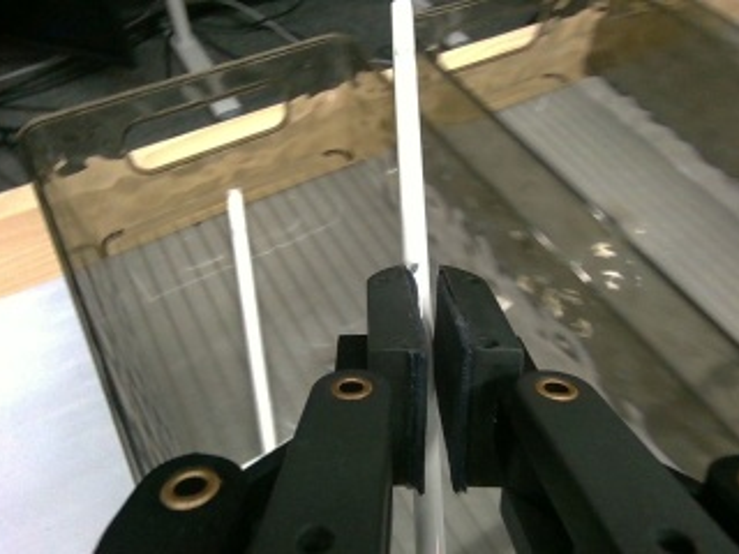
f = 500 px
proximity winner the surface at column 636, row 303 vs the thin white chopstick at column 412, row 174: The thin white chopstick at column 412, row 174.
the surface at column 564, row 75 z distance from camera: 36.2 cm.
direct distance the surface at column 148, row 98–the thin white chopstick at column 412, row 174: 16.1 cm.
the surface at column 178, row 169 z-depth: 26.1 cm.
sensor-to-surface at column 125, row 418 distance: 14.3 cm.
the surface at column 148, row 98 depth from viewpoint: 22.6 cm.
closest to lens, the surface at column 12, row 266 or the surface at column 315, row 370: The surface at column 315, row 370.
